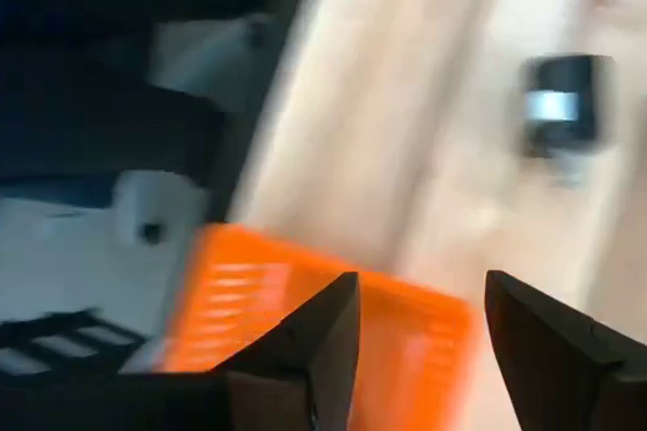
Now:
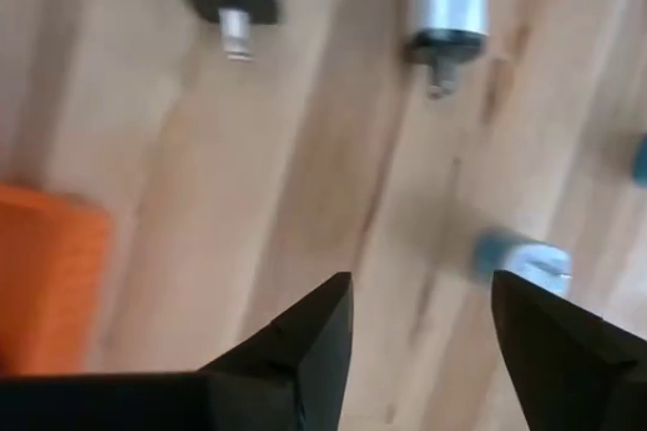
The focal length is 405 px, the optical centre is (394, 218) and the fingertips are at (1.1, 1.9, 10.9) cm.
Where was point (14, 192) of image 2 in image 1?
[389, 281]
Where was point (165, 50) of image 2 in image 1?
[492, 182]
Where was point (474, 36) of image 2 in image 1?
out of view
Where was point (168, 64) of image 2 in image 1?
[494, 192]
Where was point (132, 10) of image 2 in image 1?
[471, 154]
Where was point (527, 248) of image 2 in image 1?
out of view
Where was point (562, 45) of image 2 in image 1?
out of view
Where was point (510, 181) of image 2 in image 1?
out of view
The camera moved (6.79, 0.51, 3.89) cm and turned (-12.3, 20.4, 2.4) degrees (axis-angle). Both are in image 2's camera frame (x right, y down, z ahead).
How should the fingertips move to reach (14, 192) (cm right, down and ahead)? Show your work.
Same point in image 1: (389, 281)
Lens distortion: small
Corrected for the turn = (389, 281) rotated by (12.3, -20.4, -2.4) degrees = (239, 197)
Parallax in x = 239 − 14 = 225 px
Pixels from centre = 239 − 394 = -155 px
Depth = (focal length × move right − pixels from centre × move ahead) ÷ parallax = (405 × 6.79 − (-155) × 3.89) ÷ 225 = (2749.95 − (-602.95)) ÷ 225 = 3352.9 ÷ 225 = 14.9 cm
Right of the camera ≈ -14.2 cm
Down from the camera ≈ -1.0 cm
From the fingertips = (right, down, depth) − fingertips = (-14.2, -1.0, 14.9) − (1.1, 1.9, 10.9) = (-15.3, -2.9, 4.0) cm
Would closing now pinch that exact spot? no
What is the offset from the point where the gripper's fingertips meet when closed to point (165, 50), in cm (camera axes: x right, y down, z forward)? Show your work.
Same point in image 1: (492, 182)
Lens distortion: small
Corrected for the turn = (492, 182) rotated by (12.3, -20.4, -2.4) degrees = (343, 91)
Parallax in x = 343 − 165 = 178 px
Pixels from centre = 343 − 394 = -51 px
Depth = (focal length × move right − pixels from centre × move ahead) ÷ parallax = (405 × 6.79 − (-51) × 3.89) ÷ 178 = (2749.95 − (-198.39)) ÷ 178 = 2948.34 ÷ 178 = 16.6 cm
Right of the camera ≈ -9.5 cm
Down from the camera ≈ -7.0 cm
From the fingertips = (right, down, depth) − fingertips = (-9.5, -7.0, 16.6) − (1.1, 1.9, 10.9) = (-10.6, -8.9, 5.7) cm
Would closing now pinch that exact spot? no
